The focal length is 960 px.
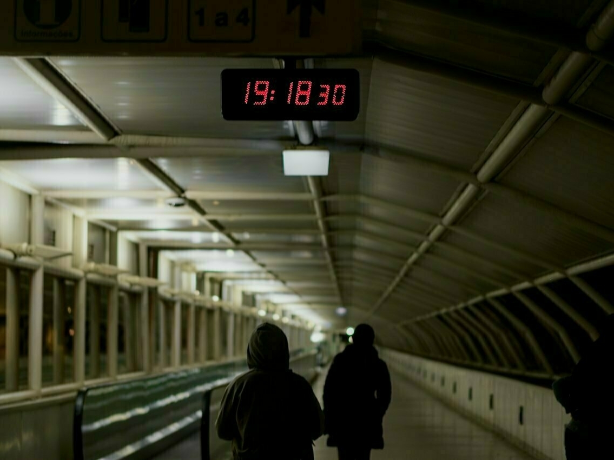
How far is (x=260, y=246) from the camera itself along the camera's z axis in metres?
23.1

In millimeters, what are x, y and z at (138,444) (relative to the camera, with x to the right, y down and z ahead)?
(-2126, 2707, 12170)

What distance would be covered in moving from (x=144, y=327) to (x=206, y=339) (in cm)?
992

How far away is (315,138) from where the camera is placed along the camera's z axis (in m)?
11.3

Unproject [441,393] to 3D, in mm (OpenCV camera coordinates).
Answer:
(3405, 4147, 24485)

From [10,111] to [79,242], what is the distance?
7.84 meters

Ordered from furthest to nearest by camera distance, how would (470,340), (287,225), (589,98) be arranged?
(470,340) → (287,225) → (589,98)

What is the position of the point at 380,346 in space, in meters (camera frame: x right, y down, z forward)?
(5.92, 9.37, 77.65)

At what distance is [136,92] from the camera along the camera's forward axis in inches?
371

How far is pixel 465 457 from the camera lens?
1206 centimetres

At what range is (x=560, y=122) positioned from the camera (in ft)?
27.1

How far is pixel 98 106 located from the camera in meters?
9.99

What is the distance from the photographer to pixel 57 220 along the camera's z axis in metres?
16.8

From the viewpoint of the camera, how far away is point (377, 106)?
9.73m

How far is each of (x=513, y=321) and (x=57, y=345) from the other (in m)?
8.87

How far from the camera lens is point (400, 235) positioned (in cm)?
1815

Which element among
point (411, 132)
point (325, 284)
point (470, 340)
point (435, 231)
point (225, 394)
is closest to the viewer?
point (225, 394)

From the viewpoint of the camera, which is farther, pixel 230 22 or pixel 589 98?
pixel 589 98

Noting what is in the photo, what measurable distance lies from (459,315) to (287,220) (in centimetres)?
954

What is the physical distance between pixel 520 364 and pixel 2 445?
15.7 meters

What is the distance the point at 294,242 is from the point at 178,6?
1671cm

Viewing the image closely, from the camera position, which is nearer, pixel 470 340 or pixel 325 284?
pixel 470 340

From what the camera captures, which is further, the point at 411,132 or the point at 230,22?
the point at 411,132
